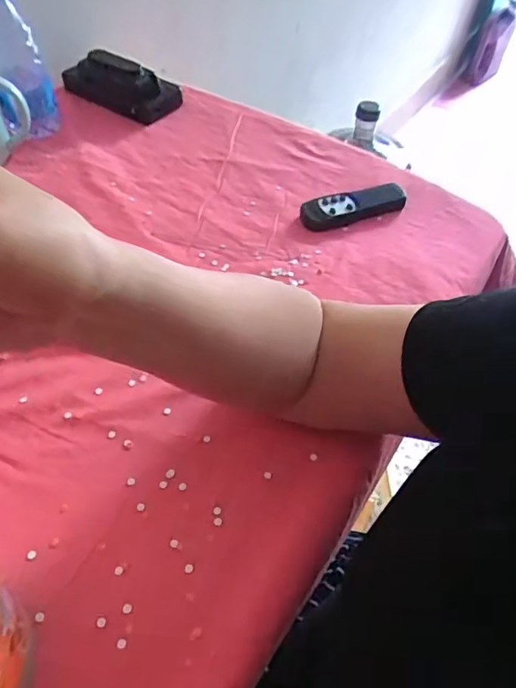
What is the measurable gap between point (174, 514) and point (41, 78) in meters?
0.534

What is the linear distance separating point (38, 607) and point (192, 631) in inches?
3.73

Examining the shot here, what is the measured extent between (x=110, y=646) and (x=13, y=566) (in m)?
0.082

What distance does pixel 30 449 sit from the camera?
0.386m

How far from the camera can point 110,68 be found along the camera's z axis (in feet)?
2.165

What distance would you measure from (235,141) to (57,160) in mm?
212

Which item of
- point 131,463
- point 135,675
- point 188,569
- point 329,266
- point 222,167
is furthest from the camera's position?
point 222,167

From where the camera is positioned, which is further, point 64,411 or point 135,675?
point 64,411

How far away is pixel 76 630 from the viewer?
31.4cm

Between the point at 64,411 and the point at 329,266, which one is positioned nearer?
the point at 64,411

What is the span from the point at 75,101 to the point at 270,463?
0.572 meters

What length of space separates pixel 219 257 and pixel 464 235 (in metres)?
0.260

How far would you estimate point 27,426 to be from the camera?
395 mm

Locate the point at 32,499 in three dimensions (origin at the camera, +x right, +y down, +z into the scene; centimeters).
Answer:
(-15.6, 10.7, 36.5)

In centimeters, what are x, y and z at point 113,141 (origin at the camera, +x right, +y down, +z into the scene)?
(-17.2, -24.2, 62.9)

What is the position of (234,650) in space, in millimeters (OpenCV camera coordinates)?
(-14, 182, 312)

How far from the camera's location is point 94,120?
2.175 feet

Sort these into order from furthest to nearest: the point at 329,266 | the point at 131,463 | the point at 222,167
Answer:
the point at 222,167
the point at 329,266
the point at 131,463

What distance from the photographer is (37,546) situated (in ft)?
1.131

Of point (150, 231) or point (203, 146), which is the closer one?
point (150, 231)

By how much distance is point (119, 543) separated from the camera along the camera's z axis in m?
0.346

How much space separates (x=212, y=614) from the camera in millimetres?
322

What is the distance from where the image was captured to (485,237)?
0.549m
